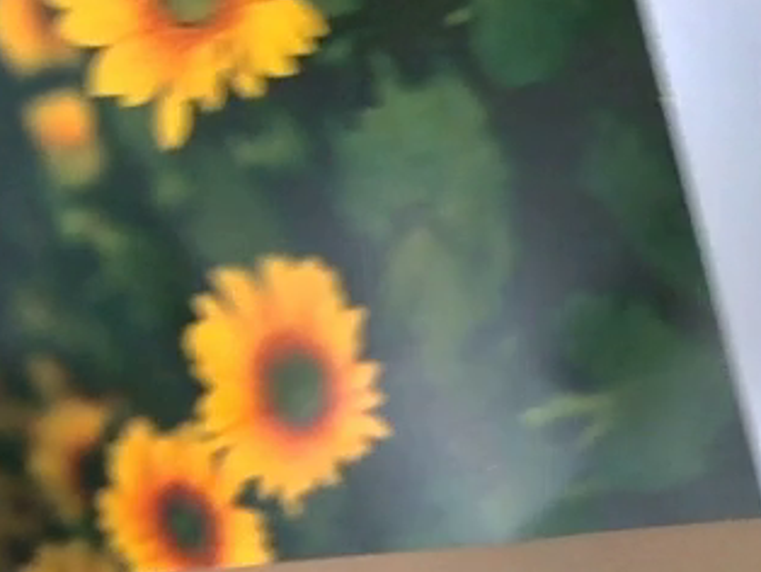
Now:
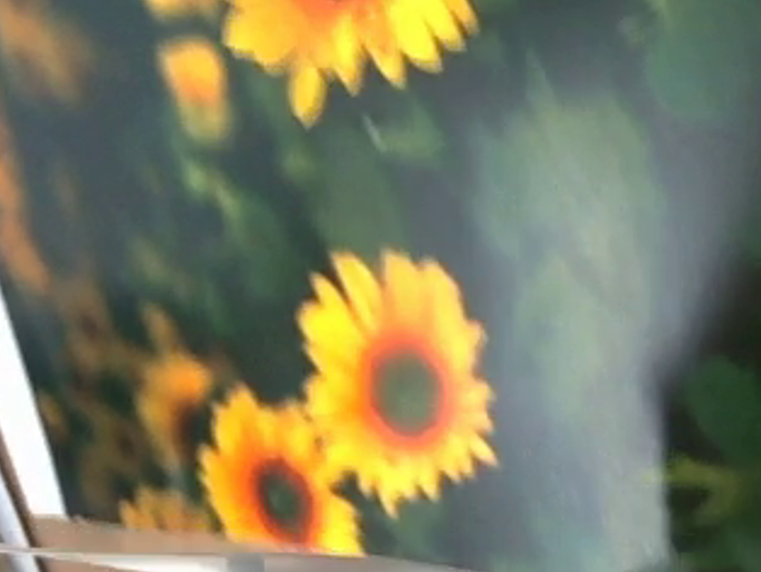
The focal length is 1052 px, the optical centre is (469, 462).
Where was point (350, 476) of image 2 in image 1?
[251, 484]
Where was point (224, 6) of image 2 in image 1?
[86, 56]
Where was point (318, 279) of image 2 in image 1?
[200, 298]
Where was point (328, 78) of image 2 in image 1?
[192, 106]
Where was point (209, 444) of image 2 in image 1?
[107, 485]
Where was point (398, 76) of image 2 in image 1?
[258, 90]
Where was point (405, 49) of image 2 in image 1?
[262, 66]
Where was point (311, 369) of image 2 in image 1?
[203, 387]
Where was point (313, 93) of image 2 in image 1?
[179, 121]
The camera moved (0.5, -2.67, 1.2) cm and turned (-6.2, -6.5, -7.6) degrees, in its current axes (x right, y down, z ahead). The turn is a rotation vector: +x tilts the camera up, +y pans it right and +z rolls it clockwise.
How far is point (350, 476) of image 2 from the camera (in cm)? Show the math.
Match in image 1: (251, 484)
Lens distortion: small
Corrected for the turn = (251, 484) rotated by (6.2, 6.5, 7.6) degrees = (379, 350)
Parallax in y = 350 − 476 = -126 px
Pixels from centre = 350 − 462 = -112 px
Depth = (focal length × move down − pixels from centre × move ahead) ÷ parallax = (1052 × (-2.67) − (-112) × 1.2) ÷ (-126) = (-2808.84 − (-134.4)) ÷ (-126) = -2674.44 ÷ (-126) = 21.2 cm
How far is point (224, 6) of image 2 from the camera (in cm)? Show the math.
Match in image 1: (86, 56)
Lens distortion: small
Corrected for the turn = (86, 56) rotated by (6.2, 6.5, 7.6) degrees = (265, -106)
Parallax in y = -106 − 6 = -112 px
Pixels from centre = -106 − 462 = -568 px
Depth = (focal length × move down − pixels from centre × move ahead) ÷ parallax = (1052 × (-2.67) − (-568) × 1.2) ÷ (-112) = (-2808.84 − (-681.6)) ÷ (-112) = -2127.24 ÷ (-112) = 19.0 cm
